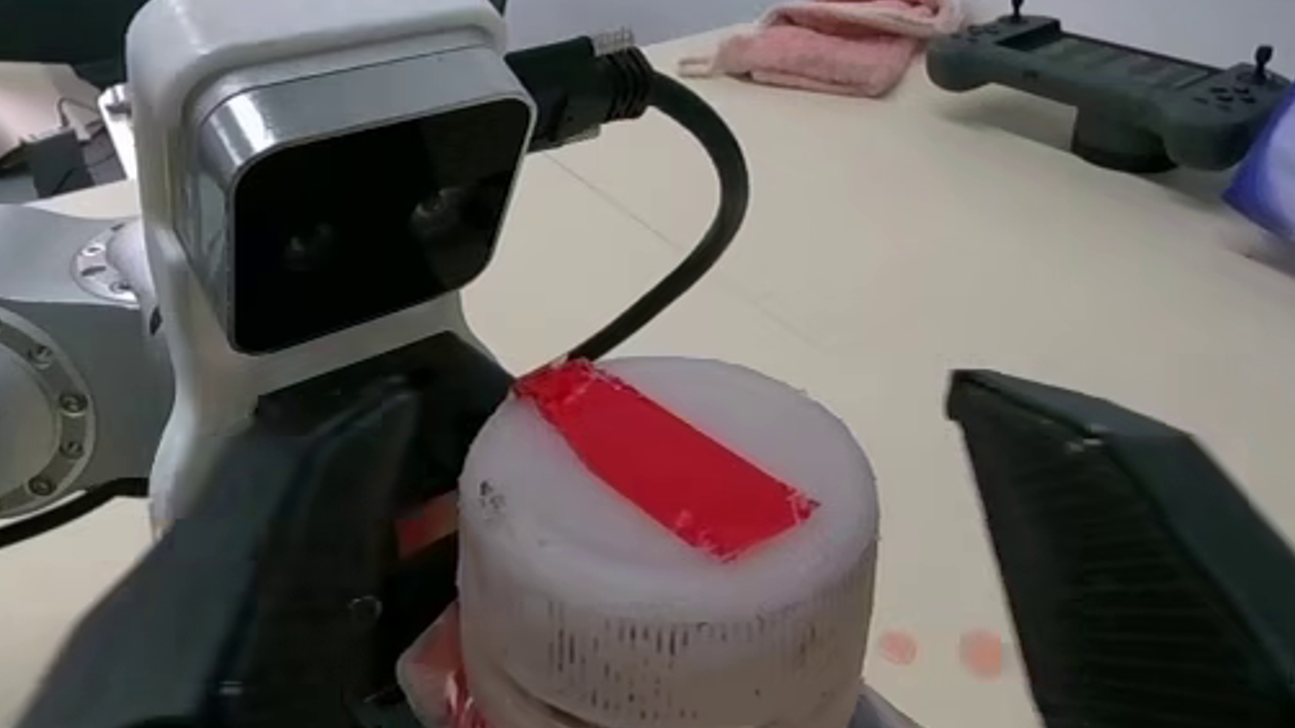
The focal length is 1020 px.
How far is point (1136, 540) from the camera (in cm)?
7.2
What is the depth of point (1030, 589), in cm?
8.4
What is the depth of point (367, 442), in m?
0.085
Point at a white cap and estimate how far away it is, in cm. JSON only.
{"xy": [666, 649], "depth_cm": 8.5}
